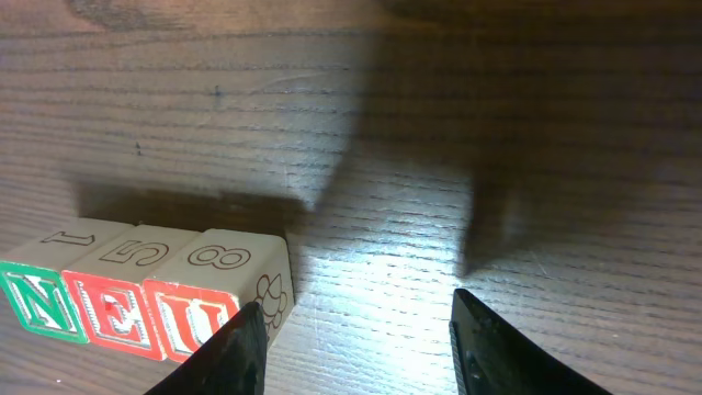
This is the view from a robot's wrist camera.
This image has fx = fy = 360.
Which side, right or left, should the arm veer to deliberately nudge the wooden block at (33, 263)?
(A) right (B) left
(B) left
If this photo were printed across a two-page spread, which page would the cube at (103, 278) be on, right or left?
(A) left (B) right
(A) left
